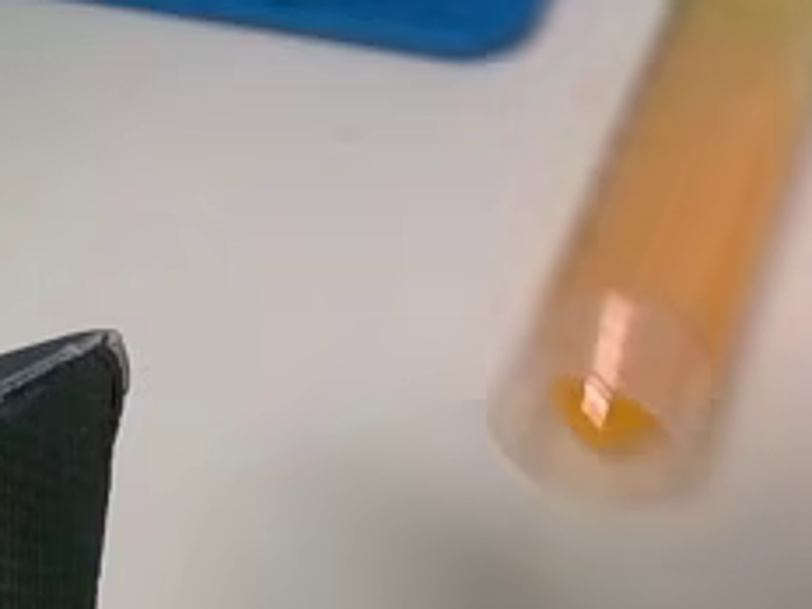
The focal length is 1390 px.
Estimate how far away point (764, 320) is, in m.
0.22
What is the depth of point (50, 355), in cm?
9.2
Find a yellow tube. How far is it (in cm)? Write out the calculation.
Pixel: (607, 411)
Endpoints: (604, 169), (774, 225)
Size in pixels = √((774 - 604)² + (225 - 169)²) = 179 px
Actual size ≈ 2.8 cm
Distance from the camera = focal length · actual size / size in pixels = 1390 · 2.8 / 179 = 21.7 cm
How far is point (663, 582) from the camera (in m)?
0.19
